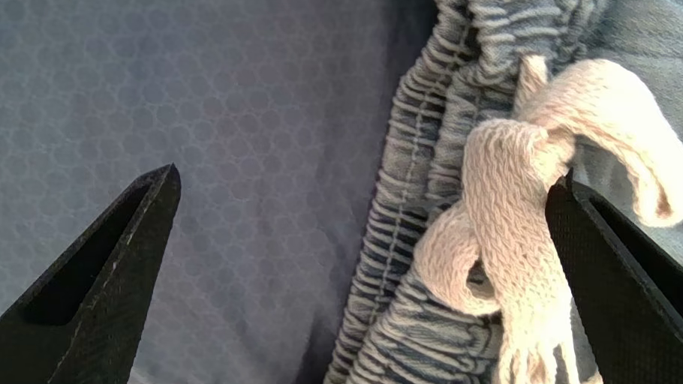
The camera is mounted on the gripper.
Question: Please compare the white drawstring @ (520, 227) and the spot at pixel (181, 138) and say which is nearer to the camera.
Answer: the white drawstring @ (520, 227)

Question: Please give distance of the white drawstring @ (520, 227) from the spot at pixel (181, 138).
Answer: 112 mm

Question: Which of these two is further from the camera: the spot at pixel (1, 58), the spot at pixel (245, 370)?
Answer: the spot at pixel (245, 370)

